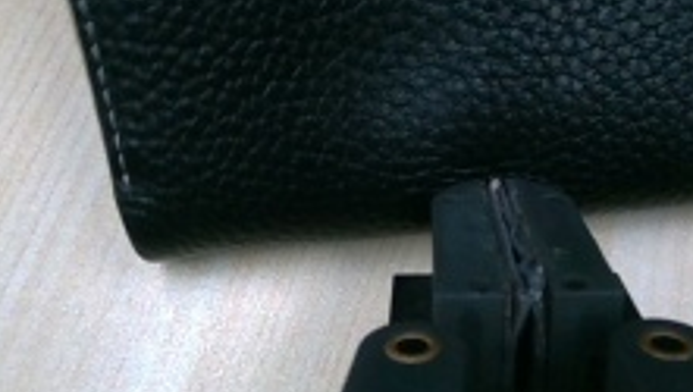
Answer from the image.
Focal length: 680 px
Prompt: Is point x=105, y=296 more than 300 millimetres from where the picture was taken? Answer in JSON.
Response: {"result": false}

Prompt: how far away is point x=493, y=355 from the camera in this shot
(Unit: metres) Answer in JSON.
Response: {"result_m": 0.071}

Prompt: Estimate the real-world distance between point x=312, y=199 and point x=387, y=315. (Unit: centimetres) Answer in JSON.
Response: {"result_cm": 2.9}

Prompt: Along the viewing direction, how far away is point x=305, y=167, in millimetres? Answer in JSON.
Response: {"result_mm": 94}

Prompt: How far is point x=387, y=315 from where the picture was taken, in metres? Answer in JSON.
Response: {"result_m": 0.114}

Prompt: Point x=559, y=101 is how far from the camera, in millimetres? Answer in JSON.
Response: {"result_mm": 90}

